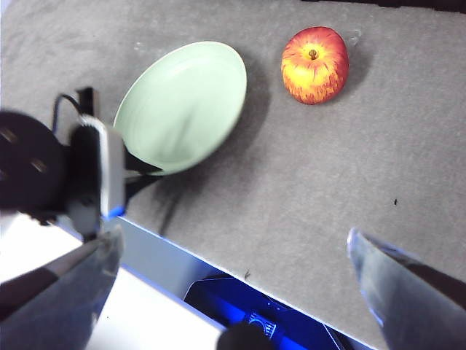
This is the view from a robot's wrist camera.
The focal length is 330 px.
I can touch the apple with my fingertips by moving 7 centimetres right, 6 centimetres up and 22 centimetres forward.
The move that takes the tool tip to the green plate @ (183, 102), in its own frame, is 8 centimetres left, 0 centimetres up and 34 centimetres forward.
